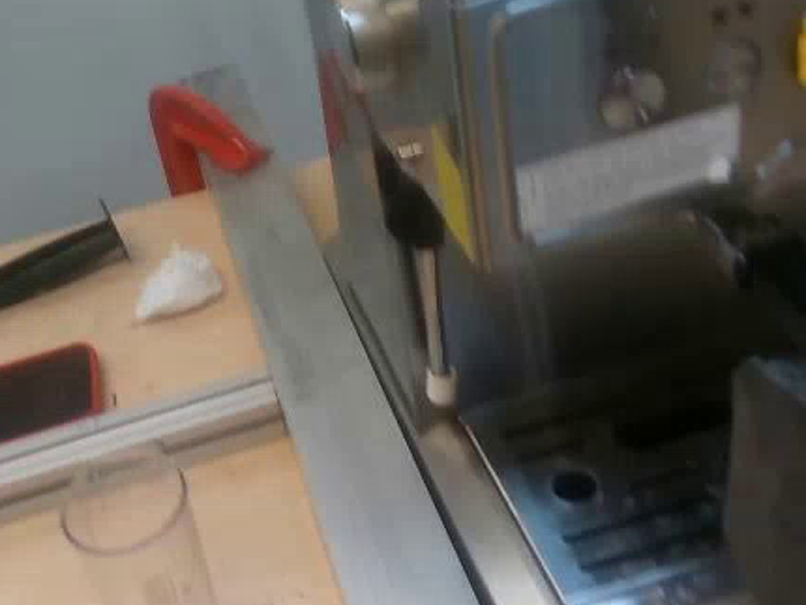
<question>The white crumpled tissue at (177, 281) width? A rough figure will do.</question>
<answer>The white crumpled tissue at (177, 281): about 5 centimeters.</answer>
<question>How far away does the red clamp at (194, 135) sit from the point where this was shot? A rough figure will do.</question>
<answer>79 centimeters or so.</answer>
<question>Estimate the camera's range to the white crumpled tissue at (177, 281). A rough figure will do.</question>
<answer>Depth: 73 centimeters.</answer>
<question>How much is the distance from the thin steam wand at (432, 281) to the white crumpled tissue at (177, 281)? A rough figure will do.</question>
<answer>Looks like 27 centimeters.</answer>
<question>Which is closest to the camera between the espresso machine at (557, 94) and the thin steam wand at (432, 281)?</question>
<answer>The espresso machine sits closer.</answer>
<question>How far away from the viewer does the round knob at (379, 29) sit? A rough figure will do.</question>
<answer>I'd say 39 centimeters.</answer>
